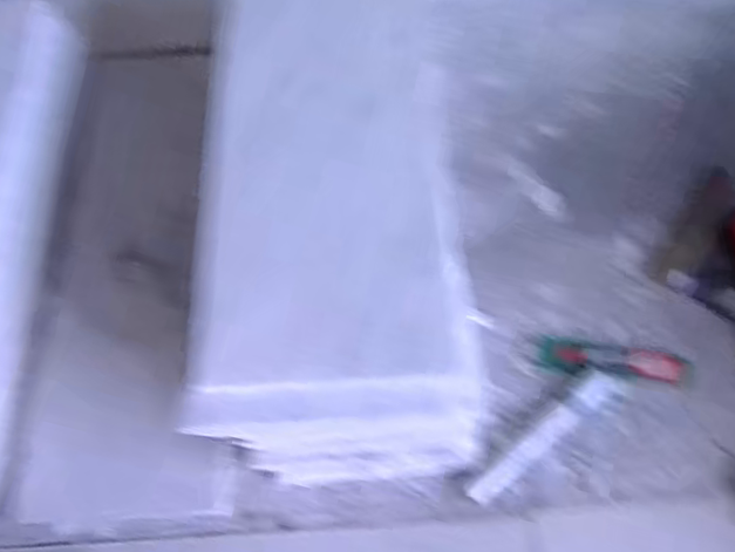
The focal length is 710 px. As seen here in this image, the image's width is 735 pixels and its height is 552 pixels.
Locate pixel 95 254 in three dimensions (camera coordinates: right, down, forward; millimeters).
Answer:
(-242, -19, 631)

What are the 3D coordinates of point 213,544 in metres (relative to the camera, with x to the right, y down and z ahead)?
(-0.109, 0.190, 0.515)

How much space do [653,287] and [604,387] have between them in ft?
0.347

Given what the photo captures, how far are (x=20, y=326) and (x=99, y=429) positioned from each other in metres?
0.104

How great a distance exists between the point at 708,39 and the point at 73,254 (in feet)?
2.243

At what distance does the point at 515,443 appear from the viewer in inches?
21.25

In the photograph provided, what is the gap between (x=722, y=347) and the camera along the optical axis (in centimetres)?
58.5

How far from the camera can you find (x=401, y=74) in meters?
0.506

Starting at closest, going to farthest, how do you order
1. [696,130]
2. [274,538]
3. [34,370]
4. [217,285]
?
[217,285] → [274,538] → [34,370] → [696,130]

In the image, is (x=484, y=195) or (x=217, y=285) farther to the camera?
(x=484, y=195)

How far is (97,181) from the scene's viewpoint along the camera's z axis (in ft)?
2.154

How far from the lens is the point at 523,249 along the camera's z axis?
618mm

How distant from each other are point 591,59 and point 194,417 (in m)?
0.567

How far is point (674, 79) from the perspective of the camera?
2.409 ft

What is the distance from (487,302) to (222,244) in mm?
253

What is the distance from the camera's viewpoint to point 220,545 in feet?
1.692

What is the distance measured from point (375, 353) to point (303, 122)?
0.166 metres

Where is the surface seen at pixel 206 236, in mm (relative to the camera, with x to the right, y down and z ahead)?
(-98, -25, 435)

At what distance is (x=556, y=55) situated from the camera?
73.1cm

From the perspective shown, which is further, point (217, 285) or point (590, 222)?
point (590, 222)

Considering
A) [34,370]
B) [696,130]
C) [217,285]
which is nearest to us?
[217,285]

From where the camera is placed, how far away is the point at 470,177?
639mm
